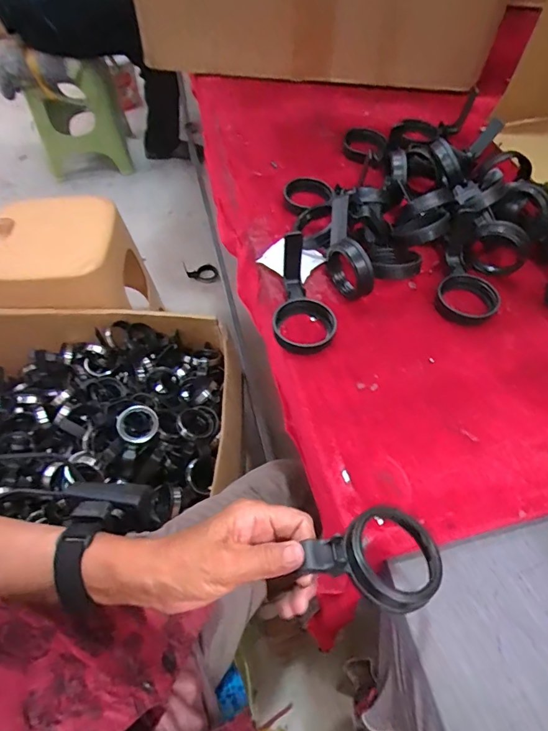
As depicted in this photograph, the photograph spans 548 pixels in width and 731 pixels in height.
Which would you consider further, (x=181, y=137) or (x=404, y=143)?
(x=181, y=137)

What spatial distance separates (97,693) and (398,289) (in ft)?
1.550

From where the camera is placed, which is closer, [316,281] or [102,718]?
[102,718]

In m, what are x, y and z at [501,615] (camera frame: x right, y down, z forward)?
(0.191, 0.210, 0.372)

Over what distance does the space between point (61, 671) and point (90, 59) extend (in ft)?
5.177

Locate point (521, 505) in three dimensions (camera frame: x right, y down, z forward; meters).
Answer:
(0.225, 0.127, 0.403)

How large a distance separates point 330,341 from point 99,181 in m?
1.673

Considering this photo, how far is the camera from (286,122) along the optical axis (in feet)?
2.529

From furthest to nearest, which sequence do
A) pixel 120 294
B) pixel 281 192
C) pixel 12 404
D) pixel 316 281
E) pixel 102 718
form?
pixel 120 294
pixel 12 404
pixel 281 192
pixel 316 281
pixel 102 718

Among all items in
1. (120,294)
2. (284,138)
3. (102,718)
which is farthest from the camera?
(120,294)

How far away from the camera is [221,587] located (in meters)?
0.304

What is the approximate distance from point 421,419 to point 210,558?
0.258 meters

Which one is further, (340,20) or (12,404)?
(12,404)

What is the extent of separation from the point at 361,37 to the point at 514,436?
2.445ft

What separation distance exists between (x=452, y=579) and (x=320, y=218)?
454 mm

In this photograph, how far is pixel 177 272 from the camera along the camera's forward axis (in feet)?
4.947

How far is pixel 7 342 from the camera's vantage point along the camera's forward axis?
1.055 m

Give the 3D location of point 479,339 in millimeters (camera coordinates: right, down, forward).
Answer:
(235, -30, 506)

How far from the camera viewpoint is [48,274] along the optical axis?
953mm

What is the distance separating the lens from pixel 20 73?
4.952ft

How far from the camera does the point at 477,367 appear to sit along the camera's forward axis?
1.600ft

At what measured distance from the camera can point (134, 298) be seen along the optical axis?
1357mm

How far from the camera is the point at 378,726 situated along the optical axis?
447 mm
